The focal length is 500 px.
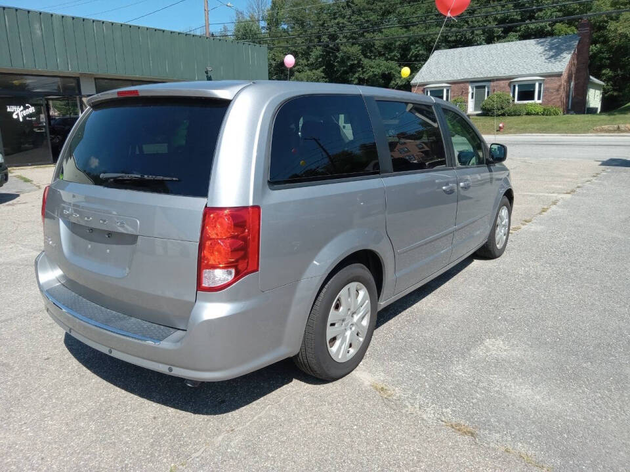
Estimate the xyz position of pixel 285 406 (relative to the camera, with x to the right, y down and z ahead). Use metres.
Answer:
(-0.18, 1.01, 2.96)

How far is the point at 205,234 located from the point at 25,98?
1740cm

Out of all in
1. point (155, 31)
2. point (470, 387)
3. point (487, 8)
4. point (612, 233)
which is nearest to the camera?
point (470, 387)

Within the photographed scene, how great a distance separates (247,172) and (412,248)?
1.75 metres

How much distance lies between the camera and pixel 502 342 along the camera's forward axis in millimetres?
3791

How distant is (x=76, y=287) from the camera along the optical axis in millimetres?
3127

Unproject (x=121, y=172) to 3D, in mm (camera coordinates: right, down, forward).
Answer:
(-1100, -360, 2838)

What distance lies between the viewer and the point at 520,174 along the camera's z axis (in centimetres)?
1385

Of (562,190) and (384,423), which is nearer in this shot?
(384,423)

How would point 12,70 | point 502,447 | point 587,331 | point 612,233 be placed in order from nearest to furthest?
point 502,447 → point 587,331 → point 612,233 → point 12,70

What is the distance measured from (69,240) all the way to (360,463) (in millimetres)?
2161

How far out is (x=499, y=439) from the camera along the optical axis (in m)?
2.65

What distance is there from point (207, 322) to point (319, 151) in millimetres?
1203

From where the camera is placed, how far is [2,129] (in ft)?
53.3

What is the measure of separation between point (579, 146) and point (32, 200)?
69.5 feet

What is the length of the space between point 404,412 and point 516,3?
2347 inches

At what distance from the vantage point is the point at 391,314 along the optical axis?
14.3 ft

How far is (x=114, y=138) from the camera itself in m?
2.99

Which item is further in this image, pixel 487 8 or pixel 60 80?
pixel 487 8

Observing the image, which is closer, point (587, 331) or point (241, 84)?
point (241, 84)

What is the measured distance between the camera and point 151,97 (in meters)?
2.89

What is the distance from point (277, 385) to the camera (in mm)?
3203

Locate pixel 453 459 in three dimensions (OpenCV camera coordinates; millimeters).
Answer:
(694, 1120, 2492)
